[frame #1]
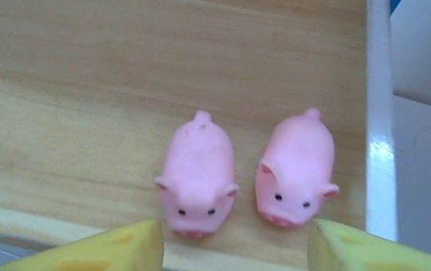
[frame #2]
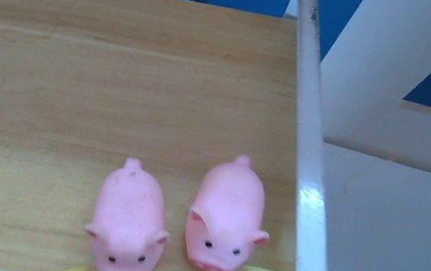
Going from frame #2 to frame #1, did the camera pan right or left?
left
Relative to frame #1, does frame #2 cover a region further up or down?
up
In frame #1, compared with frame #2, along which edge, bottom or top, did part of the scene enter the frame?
bottom
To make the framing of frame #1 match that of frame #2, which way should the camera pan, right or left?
right
